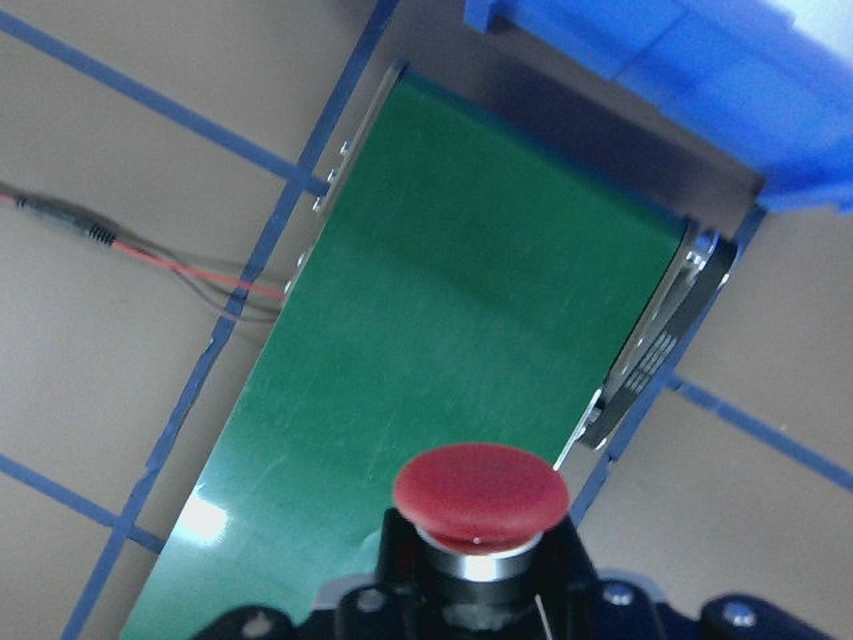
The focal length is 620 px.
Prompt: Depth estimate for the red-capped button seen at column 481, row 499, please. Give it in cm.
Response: 13.4 cm

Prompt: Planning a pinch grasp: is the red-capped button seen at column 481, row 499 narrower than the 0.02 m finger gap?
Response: no

